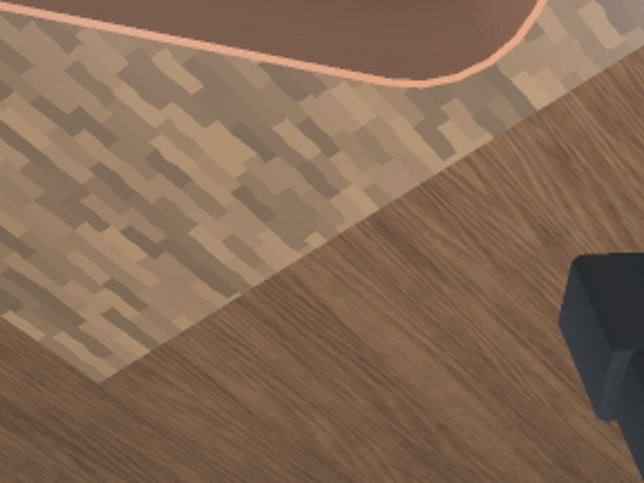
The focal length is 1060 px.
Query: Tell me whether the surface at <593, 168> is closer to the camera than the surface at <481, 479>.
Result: Yes
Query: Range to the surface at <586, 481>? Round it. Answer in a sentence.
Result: It's roughly 6 ft from the lens.
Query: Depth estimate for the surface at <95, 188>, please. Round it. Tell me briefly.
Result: Roughly 2 ft.
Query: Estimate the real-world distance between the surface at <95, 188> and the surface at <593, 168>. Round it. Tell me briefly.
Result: 3 ft or so.
